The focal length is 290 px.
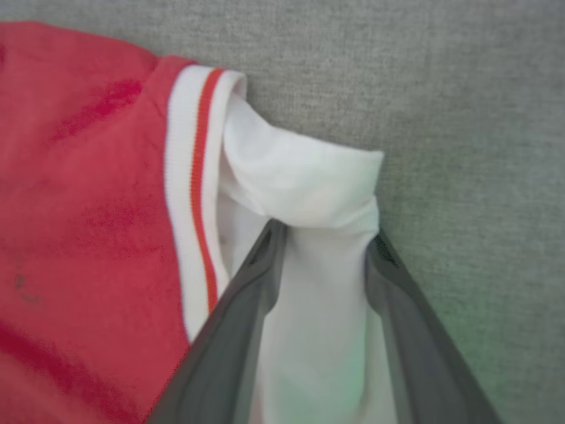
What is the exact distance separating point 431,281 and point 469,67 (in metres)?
0.07

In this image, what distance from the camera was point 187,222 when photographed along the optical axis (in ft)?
0.33

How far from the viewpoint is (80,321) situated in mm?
122

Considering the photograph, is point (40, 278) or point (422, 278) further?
point (40, 278)

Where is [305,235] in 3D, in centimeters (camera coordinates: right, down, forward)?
(0.8, 0.8, 9.4)

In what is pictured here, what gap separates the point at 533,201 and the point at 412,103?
0.154 feet

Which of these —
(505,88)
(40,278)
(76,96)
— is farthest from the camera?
(40,278)

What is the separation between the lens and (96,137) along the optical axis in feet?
0.34

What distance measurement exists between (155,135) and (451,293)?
0.350ft

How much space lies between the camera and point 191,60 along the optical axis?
0.305ft

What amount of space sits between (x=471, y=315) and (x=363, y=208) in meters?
0.05

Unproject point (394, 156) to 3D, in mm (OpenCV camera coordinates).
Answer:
(33, -17, 83)

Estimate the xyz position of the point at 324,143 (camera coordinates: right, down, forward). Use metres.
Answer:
(0.012, -0.020, 0.083)

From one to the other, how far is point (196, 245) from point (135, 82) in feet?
0.18

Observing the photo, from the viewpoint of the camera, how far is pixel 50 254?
4.67 inches

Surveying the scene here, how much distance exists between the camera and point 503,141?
7.5cm

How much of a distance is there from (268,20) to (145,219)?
0.08 metres

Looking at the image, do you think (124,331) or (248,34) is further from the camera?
(124,331)

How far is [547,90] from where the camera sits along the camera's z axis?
71mm

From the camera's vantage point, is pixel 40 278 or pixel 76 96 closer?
pixel 76 96

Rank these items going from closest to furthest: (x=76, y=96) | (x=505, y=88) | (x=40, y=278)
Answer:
(x=505, y=88) < (x=76, y=96) < (x=40, y=278)

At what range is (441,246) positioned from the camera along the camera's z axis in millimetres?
85

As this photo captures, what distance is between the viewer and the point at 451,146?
7.9 centimetres
